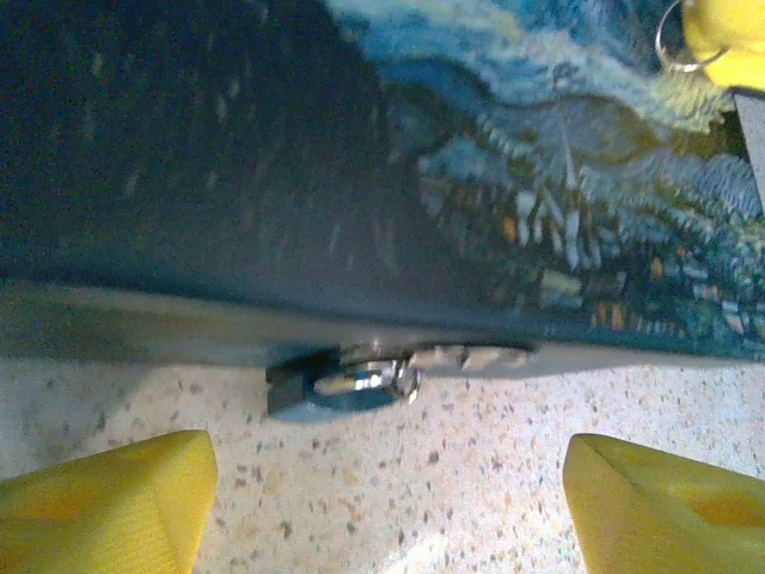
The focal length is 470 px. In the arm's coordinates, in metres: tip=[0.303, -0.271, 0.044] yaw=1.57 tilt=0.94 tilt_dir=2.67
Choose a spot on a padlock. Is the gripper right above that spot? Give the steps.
Padlock: at (342, 382)
Going straight down, the gripper lands at: (323, 455)
Offset right in the picture ≈ -0.013 m (as if seen from straight overhead; perspective puts the point's pixel right of the landing spot)
Offset up in the picture ≈ 0.013 m
Picture right, in the arm's axes = (cos(yaw), sin(yaw)) = (cos(1.57), sin(1.57)) = (0.001, 1.000)
Picture up, in the arm's axes = (-sin(yaw), cos(yaw)) = (-1.000, 0.001)
Move = offset right × picture right + offset up × picture up = -0.013 × (0.001, 1.000) + 0.013 × (-1.000, 0.001) = (-0.013, -0.013) m
Goal = tip + move = (0.303, -0.271) + (-0.013, -0.013) = (0.290, -0.284) m
Distance to move = √((-0.013)² + (-0.013)²) = 0.018 m
Lined up (within 0.02 m)? 0.018 < 0.02, so yes
